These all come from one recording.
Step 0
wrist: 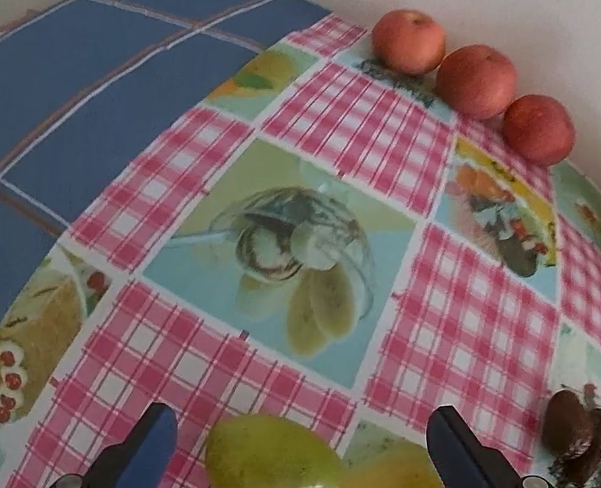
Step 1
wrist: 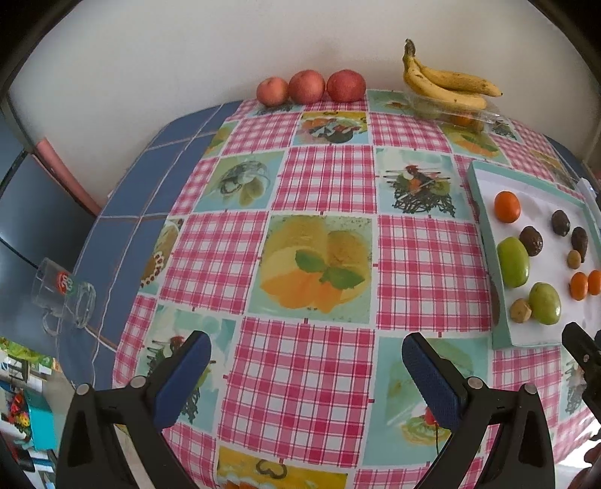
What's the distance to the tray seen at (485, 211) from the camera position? 18.9cm
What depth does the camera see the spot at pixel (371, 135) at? 30.2cm
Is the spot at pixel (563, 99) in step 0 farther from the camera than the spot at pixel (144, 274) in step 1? Yes
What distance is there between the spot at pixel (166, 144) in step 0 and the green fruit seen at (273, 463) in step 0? 18.8cm
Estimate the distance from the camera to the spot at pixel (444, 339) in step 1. 17.2cm
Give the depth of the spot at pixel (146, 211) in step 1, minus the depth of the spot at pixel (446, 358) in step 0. 14.2cm
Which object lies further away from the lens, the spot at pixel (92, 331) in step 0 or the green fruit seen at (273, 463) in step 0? The spot at pixel (92, 331) in step 0
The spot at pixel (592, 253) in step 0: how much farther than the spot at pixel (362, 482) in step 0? 14.2cm
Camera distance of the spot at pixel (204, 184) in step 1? 32.0cm
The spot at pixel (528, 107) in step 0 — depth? 29.6cm
